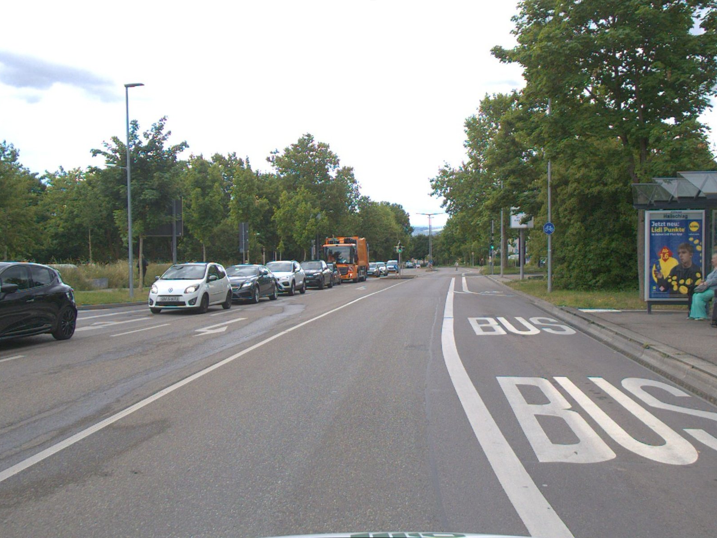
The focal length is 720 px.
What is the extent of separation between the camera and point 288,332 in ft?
47.5

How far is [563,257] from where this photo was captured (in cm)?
2754

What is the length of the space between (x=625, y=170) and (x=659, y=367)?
612 inches

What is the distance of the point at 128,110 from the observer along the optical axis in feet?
93.2

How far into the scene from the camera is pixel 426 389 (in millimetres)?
8432

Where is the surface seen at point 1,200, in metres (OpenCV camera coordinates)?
(-14.83, -2.72, 30.27)

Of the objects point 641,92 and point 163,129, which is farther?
point 163,129

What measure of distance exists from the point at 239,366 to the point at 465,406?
153 inches

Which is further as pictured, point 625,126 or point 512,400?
point 625,126

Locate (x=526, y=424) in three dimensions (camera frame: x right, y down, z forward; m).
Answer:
(1.57, 1.39, 6.74)

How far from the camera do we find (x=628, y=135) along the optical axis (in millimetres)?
20758

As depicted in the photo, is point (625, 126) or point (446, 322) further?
point (625, 126)

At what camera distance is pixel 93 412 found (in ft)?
23.2

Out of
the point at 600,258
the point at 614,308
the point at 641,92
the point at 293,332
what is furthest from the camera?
the point at 600,258

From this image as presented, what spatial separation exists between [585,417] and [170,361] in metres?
6.08

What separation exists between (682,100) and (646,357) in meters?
12.3

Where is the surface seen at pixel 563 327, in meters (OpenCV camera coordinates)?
(4.33, 1.18, 15.23)

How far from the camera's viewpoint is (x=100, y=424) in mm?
6580

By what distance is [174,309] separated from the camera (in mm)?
20816

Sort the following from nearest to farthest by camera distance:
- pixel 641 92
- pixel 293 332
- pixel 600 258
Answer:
pixel 293 332 < pixel 641 92 < pixel 600 258

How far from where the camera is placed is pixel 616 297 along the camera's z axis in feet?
71.4

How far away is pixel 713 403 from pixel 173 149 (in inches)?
1068

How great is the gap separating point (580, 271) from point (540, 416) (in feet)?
65.7
